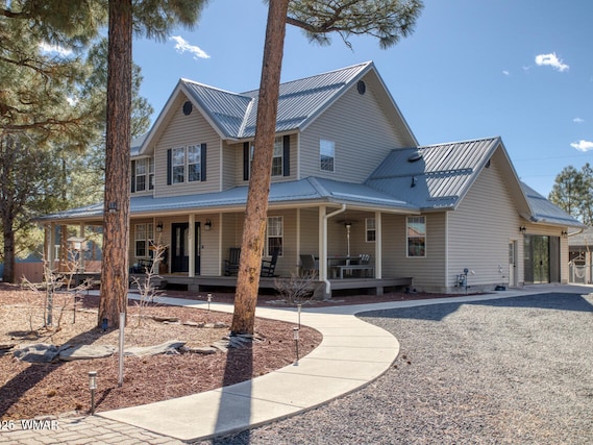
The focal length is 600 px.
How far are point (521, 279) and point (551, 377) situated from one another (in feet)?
57.3

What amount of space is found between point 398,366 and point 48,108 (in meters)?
9.95

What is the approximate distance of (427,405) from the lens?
5553mm

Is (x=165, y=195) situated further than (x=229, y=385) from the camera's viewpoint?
Yes

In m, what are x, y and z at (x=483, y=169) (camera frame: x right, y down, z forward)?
(6.28, -1.79, 20.01)

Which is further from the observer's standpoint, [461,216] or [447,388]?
[461,216]

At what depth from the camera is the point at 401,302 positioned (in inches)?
614

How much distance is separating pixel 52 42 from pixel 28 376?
7988mm

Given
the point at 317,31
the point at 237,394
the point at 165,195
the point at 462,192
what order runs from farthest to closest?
the point at 165,195 → the point at 462,192 → the point at 317,31 → the point at 237,394

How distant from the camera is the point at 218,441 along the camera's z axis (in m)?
4.55

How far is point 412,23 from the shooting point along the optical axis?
37.7 ft

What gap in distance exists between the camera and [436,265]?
61.6 feet

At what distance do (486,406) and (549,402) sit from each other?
2.19ft

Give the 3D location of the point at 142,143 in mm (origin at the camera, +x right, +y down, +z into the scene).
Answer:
(-6330, -3253, 24707)

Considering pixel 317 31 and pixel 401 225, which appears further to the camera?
pixel 401 225

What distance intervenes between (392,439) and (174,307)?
934 centimetres

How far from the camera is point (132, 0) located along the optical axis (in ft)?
33.2

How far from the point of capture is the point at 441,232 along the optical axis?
1866 centimetres

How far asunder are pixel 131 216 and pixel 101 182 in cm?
1359

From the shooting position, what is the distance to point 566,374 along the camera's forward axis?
686 centimetres

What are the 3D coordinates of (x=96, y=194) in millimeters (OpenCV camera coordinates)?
(-10939, -1540, 32966)

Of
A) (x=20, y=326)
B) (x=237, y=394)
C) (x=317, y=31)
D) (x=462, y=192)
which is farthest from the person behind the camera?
(x=462, y=192)

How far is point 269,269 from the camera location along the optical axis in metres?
18.2
